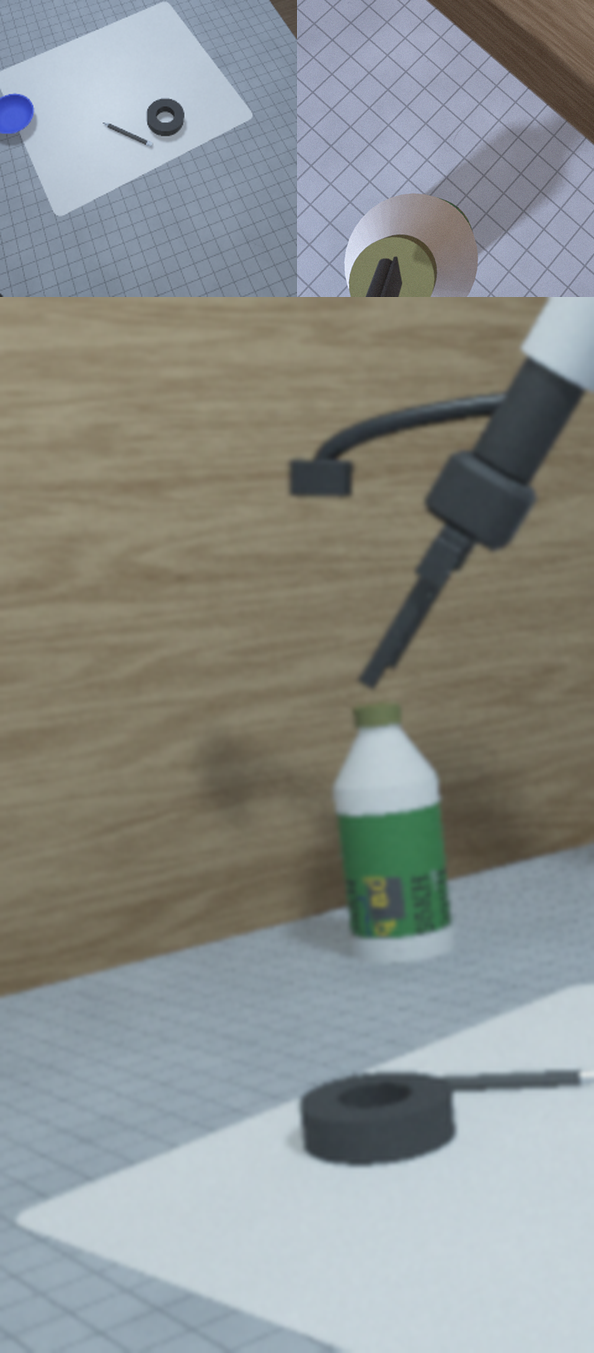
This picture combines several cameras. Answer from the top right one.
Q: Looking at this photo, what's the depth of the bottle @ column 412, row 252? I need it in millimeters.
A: 128 millimeters
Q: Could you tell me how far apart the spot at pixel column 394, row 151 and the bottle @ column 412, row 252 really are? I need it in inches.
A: 6.9 inches
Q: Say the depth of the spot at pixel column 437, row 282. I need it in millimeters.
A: 145 millimeters
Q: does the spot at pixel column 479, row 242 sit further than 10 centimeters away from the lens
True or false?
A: True
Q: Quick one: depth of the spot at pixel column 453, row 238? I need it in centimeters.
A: 16.0 centimeters
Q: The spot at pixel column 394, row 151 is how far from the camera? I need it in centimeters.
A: 29.6 centimeters
